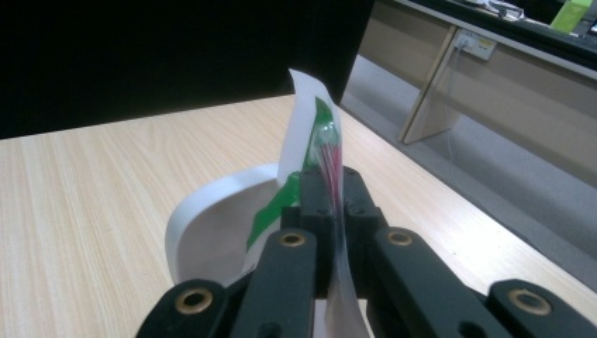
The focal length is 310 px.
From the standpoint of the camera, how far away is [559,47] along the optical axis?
1021 mm

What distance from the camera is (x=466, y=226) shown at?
40.8 centimetres

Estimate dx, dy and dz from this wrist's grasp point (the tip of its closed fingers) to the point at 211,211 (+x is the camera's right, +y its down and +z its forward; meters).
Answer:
(-0.044, 0.011, 0.014)

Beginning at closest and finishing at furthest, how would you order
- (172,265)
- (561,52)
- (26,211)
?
(172,265), (26,211), (561,52)

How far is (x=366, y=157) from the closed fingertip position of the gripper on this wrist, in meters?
0.39

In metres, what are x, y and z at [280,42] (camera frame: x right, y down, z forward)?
(-0.051, -0.373, 0.907)

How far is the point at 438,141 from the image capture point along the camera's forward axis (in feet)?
5.99

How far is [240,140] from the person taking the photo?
0.46 m

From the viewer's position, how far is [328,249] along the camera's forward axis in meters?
0.08

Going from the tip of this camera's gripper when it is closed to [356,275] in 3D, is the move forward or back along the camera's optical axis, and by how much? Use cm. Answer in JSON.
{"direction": "back", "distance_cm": 3.4}

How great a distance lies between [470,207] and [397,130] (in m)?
1.44

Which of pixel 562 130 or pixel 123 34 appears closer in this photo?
pixel 123 34

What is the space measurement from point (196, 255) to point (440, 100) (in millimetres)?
1684

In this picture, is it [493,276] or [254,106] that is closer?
[493,276]

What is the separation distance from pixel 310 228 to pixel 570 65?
134.3 centimetres

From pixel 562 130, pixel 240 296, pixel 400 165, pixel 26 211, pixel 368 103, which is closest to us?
pixel 240 296

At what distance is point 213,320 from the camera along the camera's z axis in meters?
0.05

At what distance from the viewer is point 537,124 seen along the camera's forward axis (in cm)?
119.9

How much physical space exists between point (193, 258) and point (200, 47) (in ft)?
2.37

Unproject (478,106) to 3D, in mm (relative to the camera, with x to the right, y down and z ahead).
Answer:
(803, -279, 1358)

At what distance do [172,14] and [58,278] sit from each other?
0.59 meters

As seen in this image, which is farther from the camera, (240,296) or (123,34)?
(123,34)

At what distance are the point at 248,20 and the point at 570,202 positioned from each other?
1860mm

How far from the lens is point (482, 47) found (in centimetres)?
126.0

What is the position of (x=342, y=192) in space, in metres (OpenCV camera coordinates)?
(0.013, 0.007, 0.090)

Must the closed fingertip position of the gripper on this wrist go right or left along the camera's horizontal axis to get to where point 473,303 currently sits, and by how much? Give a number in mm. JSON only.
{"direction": "right", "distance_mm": 21}

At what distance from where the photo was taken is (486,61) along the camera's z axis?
1.27m
